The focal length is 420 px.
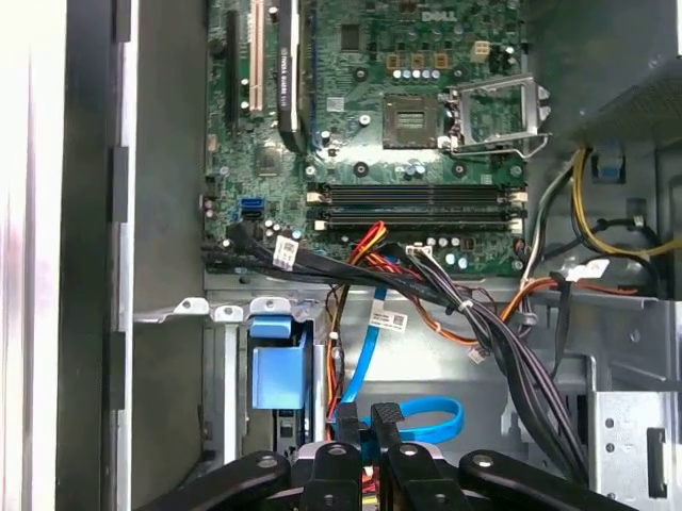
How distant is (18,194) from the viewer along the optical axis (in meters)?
0.348

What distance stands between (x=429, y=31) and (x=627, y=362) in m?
0.268

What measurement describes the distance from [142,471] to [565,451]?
0.704 ft

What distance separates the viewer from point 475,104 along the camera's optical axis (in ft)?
1.059

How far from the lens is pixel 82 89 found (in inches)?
6.66

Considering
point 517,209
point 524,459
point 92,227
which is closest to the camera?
point 92,227

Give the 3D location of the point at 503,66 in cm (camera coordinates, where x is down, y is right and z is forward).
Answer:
(-14.9, 12.7, 32.2)

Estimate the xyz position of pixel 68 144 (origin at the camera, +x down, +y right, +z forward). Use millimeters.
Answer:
(-47, -109, 168)

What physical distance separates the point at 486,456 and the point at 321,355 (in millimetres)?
95

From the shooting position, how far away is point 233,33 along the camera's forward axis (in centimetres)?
32.5

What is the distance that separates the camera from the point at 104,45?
17.0cm

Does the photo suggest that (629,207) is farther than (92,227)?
Yes

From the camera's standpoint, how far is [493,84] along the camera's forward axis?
1.011 ft

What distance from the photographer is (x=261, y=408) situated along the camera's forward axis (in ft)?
0.589

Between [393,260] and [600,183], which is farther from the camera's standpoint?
[600,183]

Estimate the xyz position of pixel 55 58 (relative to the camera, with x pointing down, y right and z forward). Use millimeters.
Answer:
(-170, -237, 351)

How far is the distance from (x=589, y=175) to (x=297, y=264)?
0.803 feet

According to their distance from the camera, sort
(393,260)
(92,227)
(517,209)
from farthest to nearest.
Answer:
(517,209)
(393,260)
(92,227)

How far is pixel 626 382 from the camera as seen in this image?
7.97 inches

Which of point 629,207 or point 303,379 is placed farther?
point 629,207

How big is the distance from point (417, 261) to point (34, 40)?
1.200 ft

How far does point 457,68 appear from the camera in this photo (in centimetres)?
32.5

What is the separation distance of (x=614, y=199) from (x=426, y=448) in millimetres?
302
